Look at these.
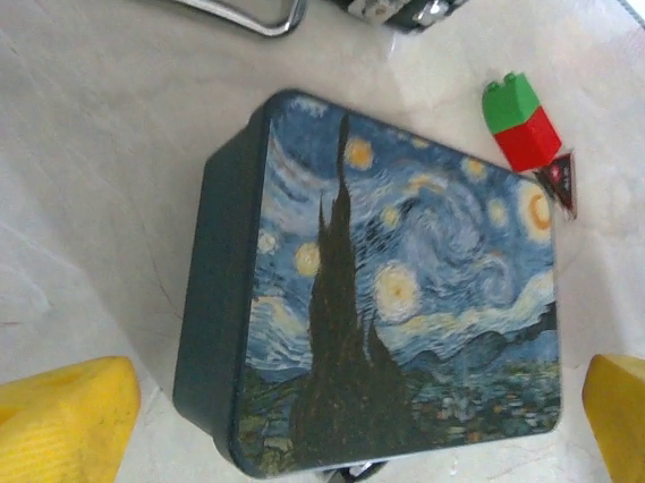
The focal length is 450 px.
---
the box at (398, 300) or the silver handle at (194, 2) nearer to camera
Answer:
The box
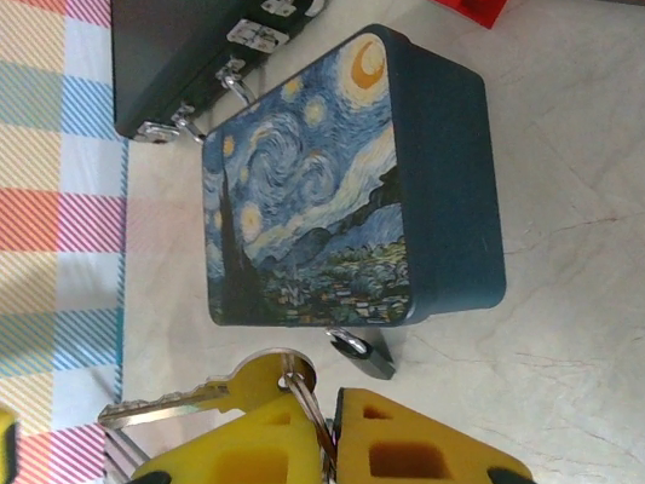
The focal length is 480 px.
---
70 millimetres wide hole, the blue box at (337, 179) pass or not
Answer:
No
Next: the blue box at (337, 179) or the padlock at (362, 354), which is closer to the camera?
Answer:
The blue box
